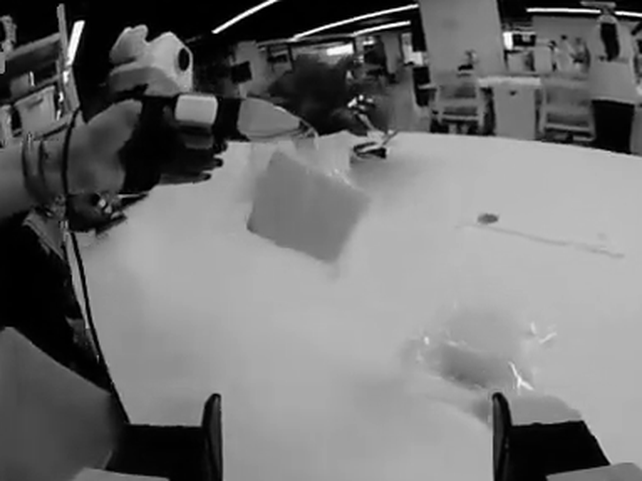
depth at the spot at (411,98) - 182.3 inches
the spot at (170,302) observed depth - 21.5 inches
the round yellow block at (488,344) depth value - 11.3 inches
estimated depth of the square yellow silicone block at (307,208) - 10.6 inches
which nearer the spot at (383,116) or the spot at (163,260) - The spot at (163,260)
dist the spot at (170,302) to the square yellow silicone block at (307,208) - 15.3 inches
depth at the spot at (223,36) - 214.2 inches
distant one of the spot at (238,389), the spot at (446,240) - The spot at (446,240)
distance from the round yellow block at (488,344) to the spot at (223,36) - 262.3 inches
